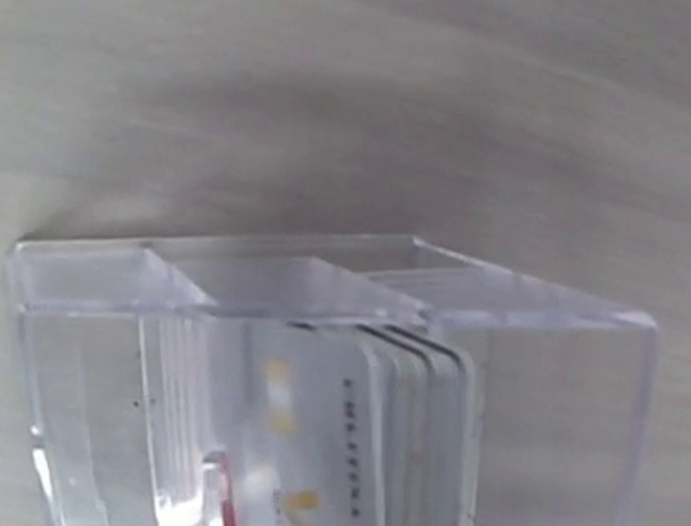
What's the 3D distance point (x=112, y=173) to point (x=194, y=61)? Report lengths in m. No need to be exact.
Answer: 0.03 m
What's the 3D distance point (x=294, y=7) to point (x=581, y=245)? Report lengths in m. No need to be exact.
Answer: 0.08 m
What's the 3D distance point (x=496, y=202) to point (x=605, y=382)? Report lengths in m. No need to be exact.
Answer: 0.05 m
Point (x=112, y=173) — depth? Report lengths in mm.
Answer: 144 mm
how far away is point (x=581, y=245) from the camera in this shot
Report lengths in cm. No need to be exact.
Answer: 16 cm
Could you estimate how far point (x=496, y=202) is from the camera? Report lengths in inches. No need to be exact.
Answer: 6 in
